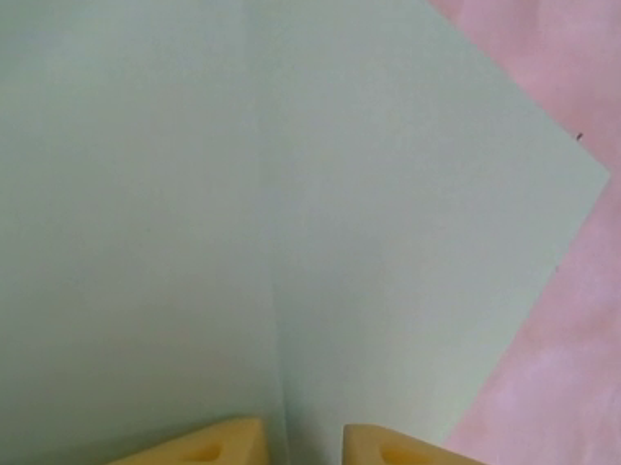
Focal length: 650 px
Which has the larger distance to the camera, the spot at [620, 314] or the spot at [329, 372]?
The spot at [620, 314].
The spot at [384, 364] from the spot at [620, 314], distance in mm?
~56 millimeters.
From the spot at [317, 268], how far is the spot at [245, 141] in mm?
~23 millimeters.
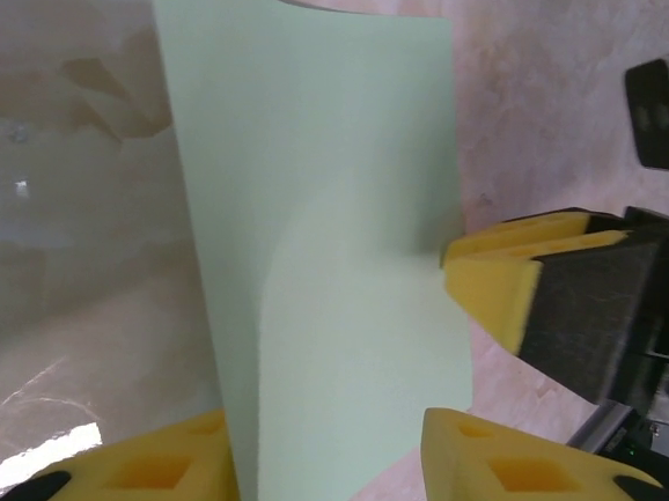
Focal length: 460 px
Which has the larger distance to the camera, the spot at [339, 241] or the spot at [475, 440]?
The spot at [339, 241].
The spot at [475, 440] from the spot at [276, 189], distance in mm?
~103 millimeters.
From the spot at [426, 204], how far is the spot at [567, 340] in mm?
~84 millimeters.
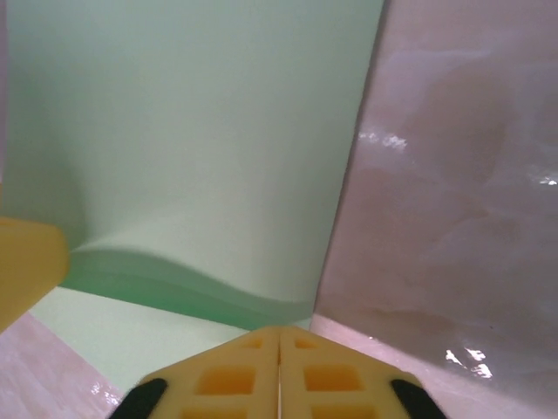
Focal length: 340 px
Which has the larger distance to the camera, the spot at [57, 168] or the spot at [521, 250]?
The spot at [57, 168].
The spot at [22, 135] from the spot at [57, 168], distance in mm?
~24 millimeters.
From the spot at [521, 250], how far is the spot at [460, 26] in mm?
~52 millimeters.
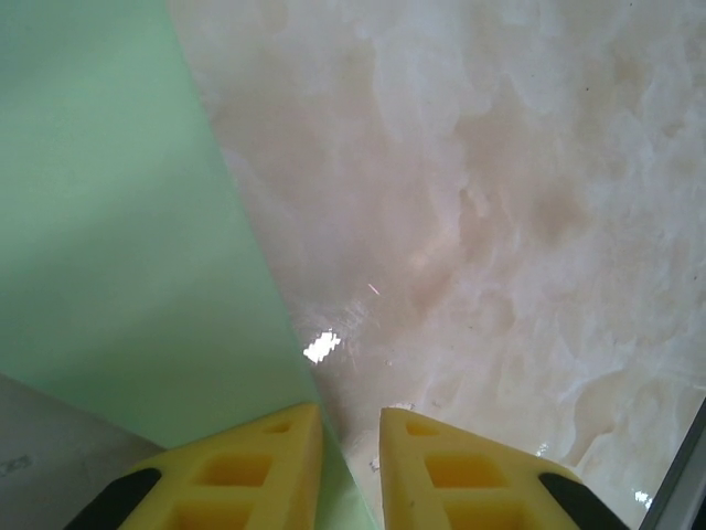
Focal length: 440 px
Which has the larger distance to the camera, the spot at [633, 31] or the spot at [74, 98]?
The spot at [633, 31].
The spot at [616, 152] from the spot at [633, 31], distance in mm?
~47 millimeters.
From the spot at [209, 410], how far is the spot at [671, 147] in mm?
~211 millimeters.
